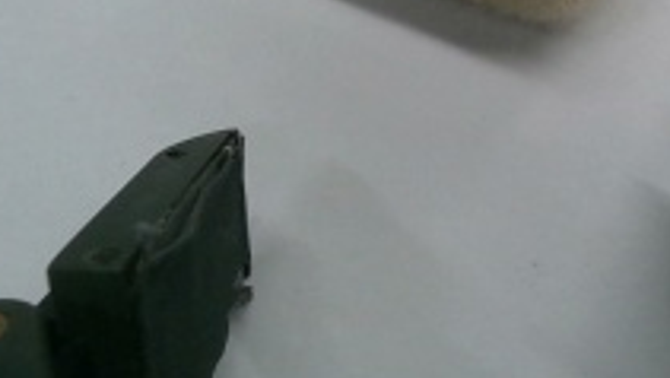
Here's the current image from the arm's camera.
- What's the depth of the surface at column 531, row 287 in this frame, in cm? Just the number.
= 10.3
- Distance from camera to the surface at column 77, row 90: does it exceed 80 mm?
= Yes.
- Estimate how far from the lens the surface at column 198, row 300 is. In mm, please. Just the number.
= 78
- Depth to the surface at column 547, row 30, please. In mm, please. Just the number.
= 122
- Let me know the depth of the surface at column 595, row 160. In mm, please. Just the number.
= 111
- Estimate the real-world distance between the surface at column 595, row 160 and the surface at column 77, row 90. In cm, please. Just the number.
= 9.1
